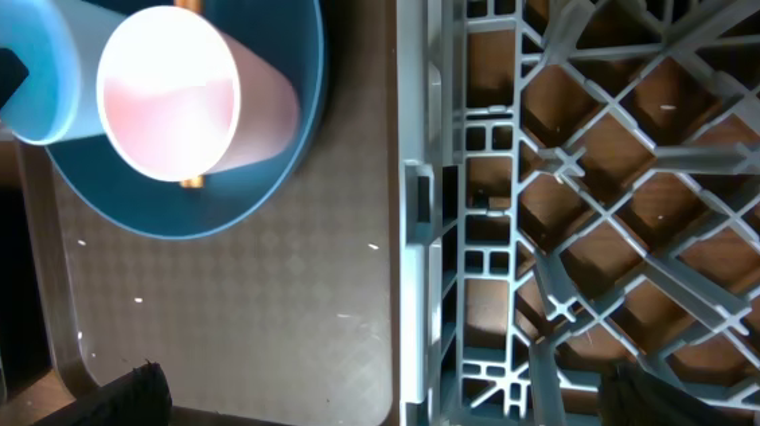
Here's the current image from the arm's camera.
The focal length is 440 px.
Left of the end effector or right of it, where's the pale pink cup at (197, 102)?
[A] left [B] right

A

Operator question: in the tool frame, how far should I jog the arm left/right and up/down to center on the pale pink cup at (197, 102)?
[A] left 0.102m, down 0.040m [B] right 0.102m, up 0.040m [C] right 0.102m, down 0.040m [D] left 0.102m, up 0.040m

D

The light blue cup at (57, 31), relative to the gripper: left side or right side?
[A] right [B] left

B

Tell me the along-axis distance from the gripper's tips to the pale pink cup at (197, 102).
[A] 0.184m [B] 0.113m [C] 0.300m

A

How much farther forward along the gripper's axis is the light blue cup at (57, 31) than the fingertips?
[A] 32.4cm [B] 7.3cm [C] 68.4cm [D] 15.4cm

D

